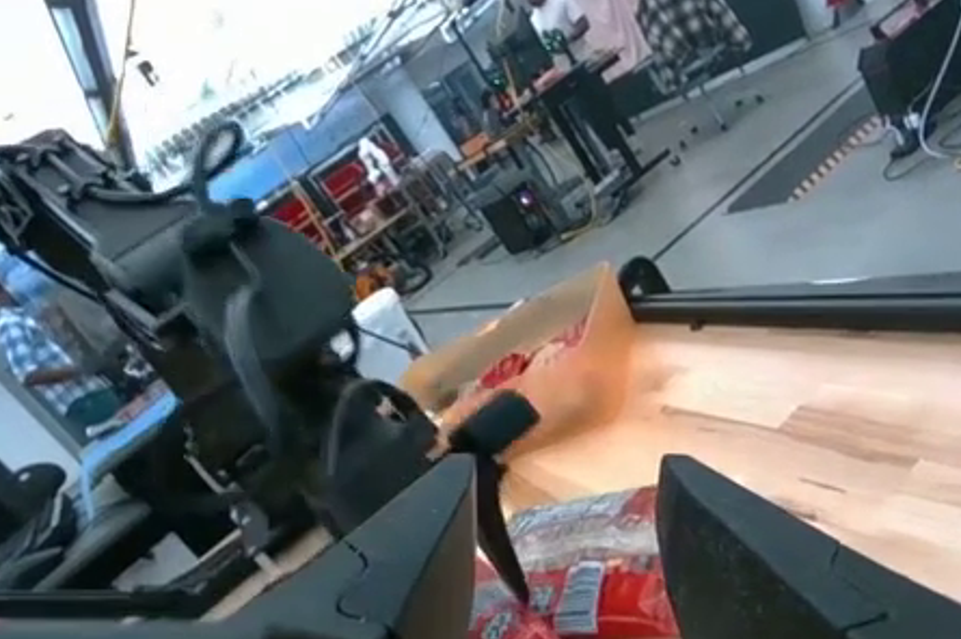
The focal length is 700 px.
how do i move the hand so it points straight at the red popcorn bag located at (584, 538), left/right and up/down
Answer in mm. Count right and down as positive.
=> +38, +184
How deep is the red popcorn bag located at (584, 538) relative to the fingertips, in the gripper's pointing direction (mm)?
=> 256
